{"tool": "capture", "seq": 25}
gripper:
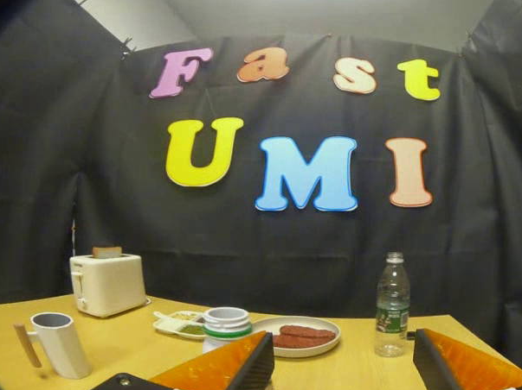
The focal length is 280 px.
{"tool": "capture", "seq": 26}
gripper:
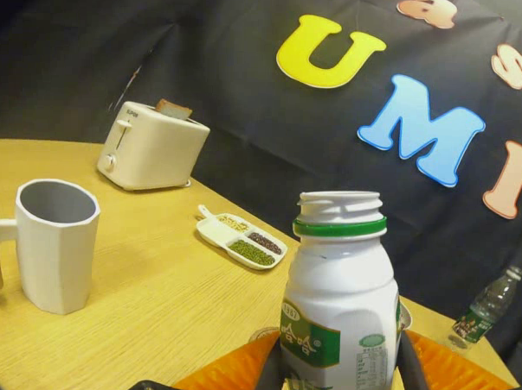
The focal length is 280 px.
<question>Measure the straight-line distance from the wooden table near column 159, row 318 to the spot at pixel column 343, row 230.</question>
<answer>10.3 inches.</answer>
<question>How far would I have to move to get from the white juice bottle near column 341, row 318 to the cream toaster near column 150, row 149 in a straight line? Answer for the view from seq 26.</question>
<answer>24.0 inches.</answer>
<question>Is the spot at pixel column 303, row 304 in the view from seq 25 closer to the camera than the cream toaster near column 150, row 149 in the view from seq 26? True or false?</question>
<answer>False.</answer>
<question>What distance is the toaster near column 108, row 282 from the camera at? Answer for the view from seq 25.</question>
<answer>28.3 inches.</answer>
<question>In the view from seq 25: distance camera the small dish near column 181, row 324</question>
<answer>23.5 inches.</answer>
